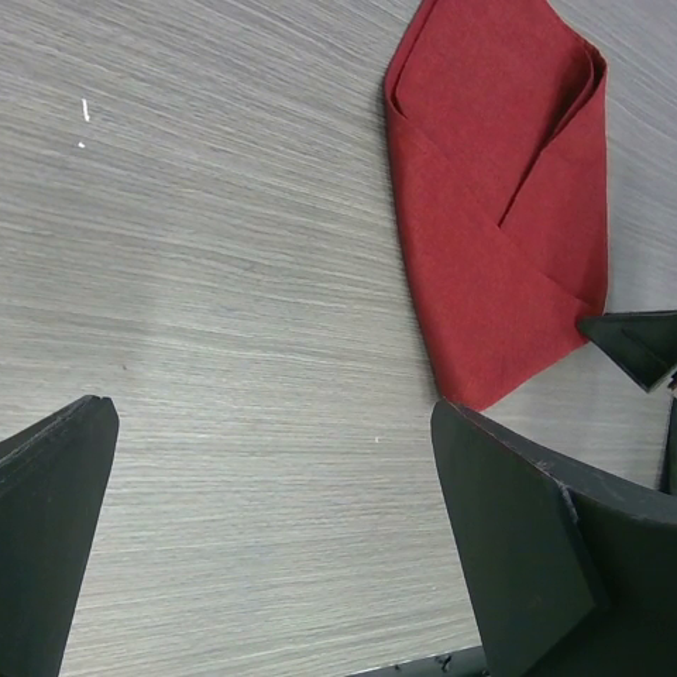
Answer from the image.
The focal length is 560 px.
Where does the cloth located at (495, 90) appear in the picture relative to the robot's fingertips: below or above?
above

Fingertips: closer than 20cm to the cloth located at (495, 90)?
nope

